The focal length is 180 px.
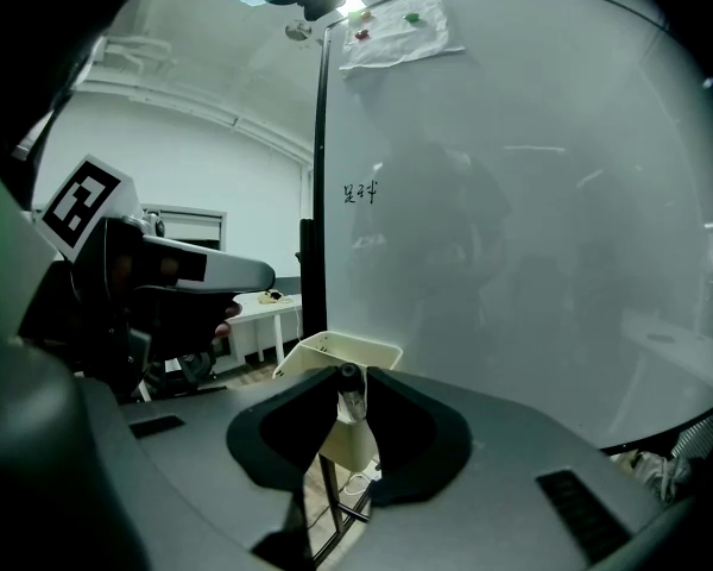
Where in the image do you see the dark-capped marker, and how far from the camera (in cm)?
[347, 375], 9.9 cm

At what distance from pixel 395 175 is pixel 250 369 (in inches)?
89.82

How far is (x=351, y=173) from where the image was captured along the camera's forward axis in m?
0.215

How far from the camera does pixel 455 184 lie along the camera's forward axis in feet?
0.516

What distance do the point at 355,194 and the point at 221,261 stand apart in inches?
6.84

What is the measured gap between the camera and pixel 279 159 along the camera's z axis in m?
2.050

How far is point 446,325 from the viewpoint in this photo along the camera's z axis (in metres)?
0.176

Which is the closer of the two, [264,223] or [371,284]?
[371,284]

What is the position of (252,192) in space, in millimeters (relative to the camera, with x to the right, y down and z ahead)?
(-1251, -1130, 1849)

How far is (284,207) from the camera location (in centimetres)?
220.9

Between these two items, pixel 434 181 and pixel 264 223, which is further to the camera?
pixel 264 223

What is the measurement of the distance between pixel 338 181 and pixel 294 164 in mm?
2713

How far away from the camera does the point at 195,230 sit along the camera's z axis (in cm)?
149.5

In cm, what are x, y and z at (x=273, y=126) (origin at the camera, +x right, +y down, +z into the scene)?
(-98.0, -190.9, 162.3)

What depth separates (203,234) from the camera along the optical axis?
1577mm

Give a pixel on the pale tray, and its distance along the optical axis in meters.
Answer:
(327, 346), 0.240 meters

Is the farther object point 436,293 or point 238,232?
point 238,232

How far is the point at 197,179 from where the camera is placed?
134.8cm
